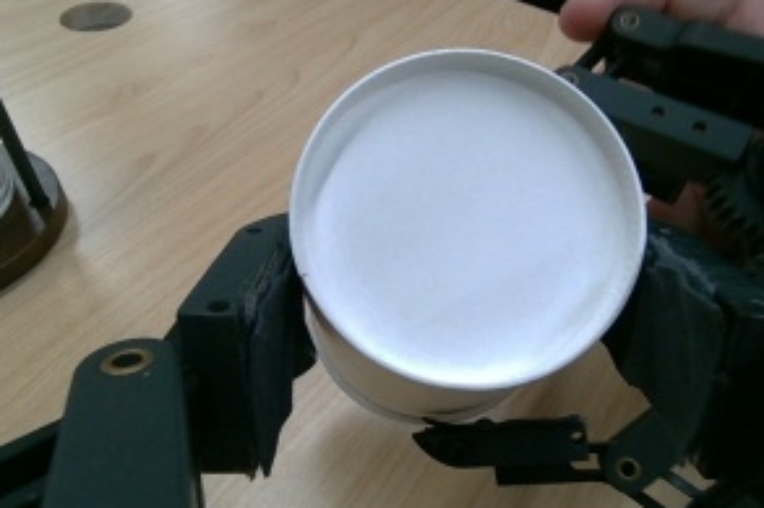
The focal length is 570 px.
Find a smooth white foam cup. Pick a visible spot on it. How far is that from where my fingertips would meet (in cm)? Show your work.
Where the fingertips would meet: at (449, 257), depth ≈ 11.2 cm
Smooth white foam cup: at (470, 201), depth ≈ 9.1 cm
Forward = object depth - fingertip depth = 9.1 - 11.2 = -2.1 cm
Right of the fingertips ≈ 0.2 cm
Down from the fingertips ≈ -0.9 cm
Straight-line distance = √(forward² + right² + down²) = √((-2.1)² + 0.2² + (-0.9)²) = 2.3 cm
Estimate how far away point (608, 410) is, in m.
0.220
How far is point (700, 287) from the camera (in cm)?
7.9
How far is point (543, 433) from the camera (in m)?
0.126
